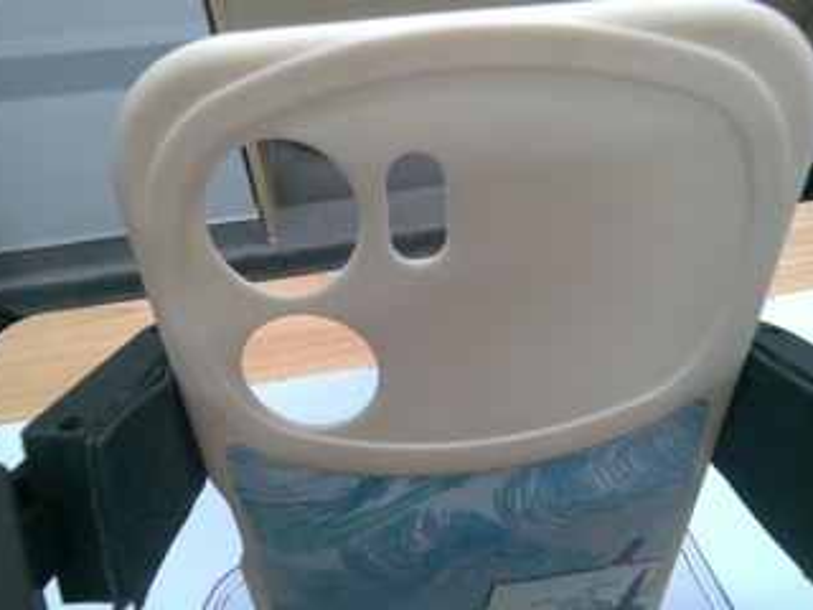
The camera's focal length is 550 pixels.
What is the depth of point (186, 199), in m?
0.057
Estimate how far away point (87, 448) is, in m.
0.060
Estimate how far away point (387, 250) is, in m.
0.060
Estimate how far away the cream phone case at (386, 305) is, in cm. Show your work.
True span ≈ 7.4 cm
Endpoints: (153, 305), (760, 305)
Span in pixels = 760 - 153 = 607 px
Distance = focal length · true span / span in pixels = 550 · 7.4 / 607 = 6.7 cm
